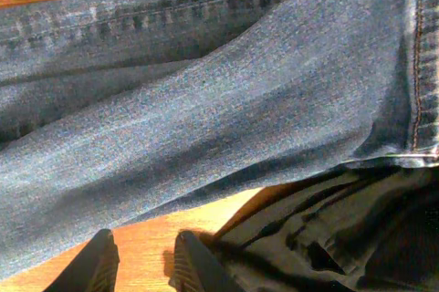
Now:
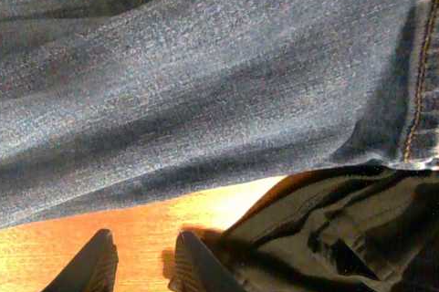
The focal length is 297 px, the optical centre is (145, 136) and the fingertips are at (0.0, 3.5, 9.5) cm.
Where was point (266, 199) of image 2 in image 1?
[250, 208]
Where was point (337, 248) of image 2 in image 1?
[311, 248]
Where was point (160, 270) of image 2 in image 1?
[161, 272]
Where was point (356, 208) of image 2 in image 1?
[328, 211]
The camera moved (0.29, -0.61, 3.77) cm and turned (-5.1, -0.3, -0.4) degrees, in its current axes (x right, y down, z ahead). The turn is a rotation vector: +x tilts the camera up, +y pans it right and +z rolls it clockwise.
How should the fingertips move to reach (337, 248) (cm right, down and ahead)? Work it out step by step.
Same point in image 1: (311, 248)
Lens distortion: small
Corrected for the turn = (311, 248) rotated by (5.1, 0.3, 0.4) degrees = (308, 220)
Parallax in x = 308 - 337 = -29 px
Pixels from centre = 308 - 145 = 163 px
Depth = (focal length × move right - pixels from centre × move ahead) / parallax = (297 × 0.29 - 163 × 3.77) / (-29) = (86.13 - 614.51) / (-29) = -528.38 / (-29) = 18.2 cm
Right of the camera = (x - centre x) × depth / focal length = (337 - 145) × 18.2 / 297 = 11.8 cm
Down from the camera = (y - centre y) × depth / focal length = (248 - 136) × 18.2 / 297 = 6.9 cm
Offset = (right, down, depth) - fingertips = (11.8, 6.9, 18.2) - (0.0, 3.5, 9.5) = (11.8, 3.4, 8.7) cm
Between the fingers? no
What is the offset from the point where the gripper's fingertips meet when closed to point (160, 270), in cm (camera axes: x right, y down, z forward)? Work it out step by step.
Same point in image 1: (161, 272)
Lens distortion: small
Corrected for the turn = (161, 272) rotated by (5.1, 0.3, 0.4) degrees = (161, 241)
Parallax in y = 241 - 270 = -29 px
Pixels from centre = 241 - 136 = 105 px
Depth = (focal length × move down - pixels from centre × move ahead) / parallax = (297 × (-0.61) - 105 × 3.77) / (-29) = (-181.17 - 395.85) / (-29) = -577.02 / (-29) = 19.9 cm
Right of the camera = (x - centre x) × depth / focal length = (160 - 145) × 19.9 / 297 = 1.0 cm
Down from the camera = (y - centre y) × depth / focal length = (270 - 136) × 19.9 / 297 = 9.0 cm
Offset = (right, down, depth) - fingertips = (1.0, 9.0, 19.9) - (0.0, 3.5, 9.5) = (1.0, 5.5, 10.4) cm
Between the fingers? no
